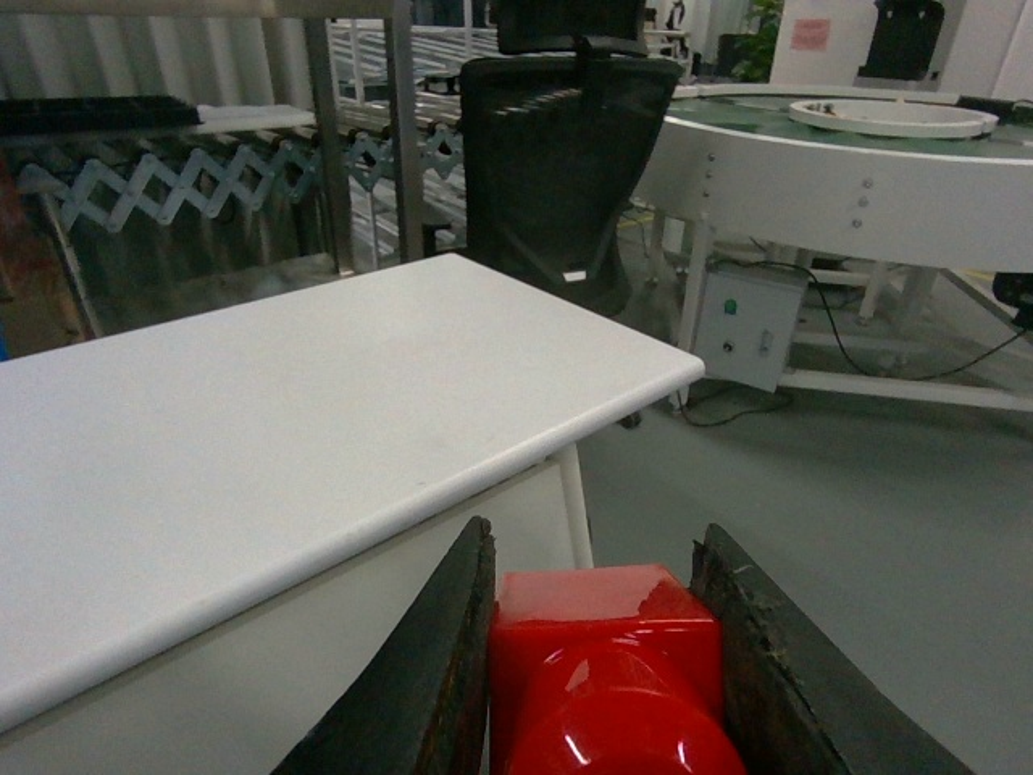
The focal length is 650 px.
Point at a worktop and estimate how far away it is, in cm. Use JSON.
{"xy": [291, 404], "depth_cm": 63.5}
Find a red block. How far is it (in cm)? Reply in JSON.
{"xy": [602, 648], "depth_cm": 8.0}
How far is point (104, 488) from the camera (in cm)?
51.9
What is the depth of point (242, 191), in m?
1.73
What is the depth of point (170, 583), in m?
0.43
